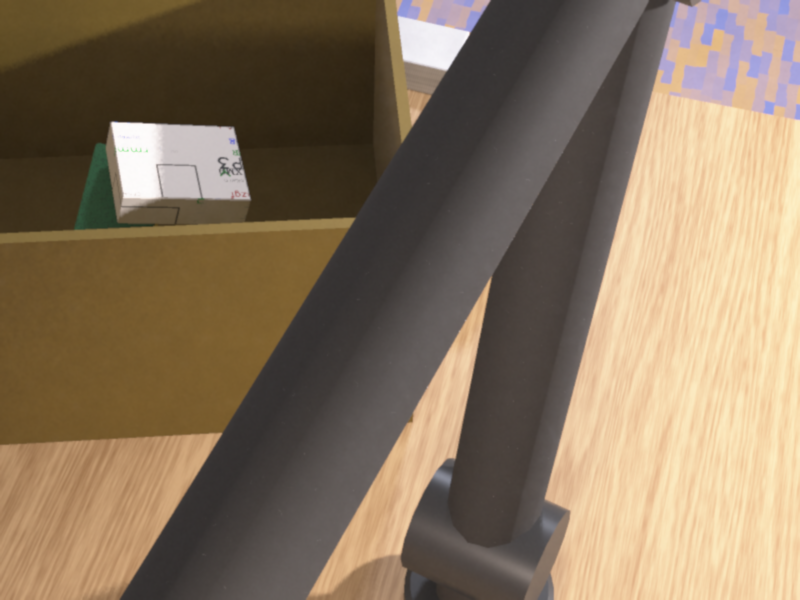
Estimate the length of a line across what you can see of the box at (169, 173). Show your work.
Real span ≈ 9.4 cm
Endpoints: (110, 173), (243, 173)
Span in the image = 243 − 110 = 133 px
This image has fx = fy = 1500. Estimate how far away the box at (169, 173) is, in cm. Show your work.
Depth = focal length × real span / span in the image = 1500 × 9.4 / 133 = 106.0 cm
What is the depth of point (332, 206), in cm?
125.0
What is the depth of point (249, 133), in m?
1.276
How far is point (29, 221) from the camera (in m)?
1.230
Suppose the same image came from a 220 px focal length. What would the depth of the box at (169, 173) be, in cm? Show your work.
Depth = focal length × real span / span in the image = 220 × 9.4 / 133 = 15.5 cm
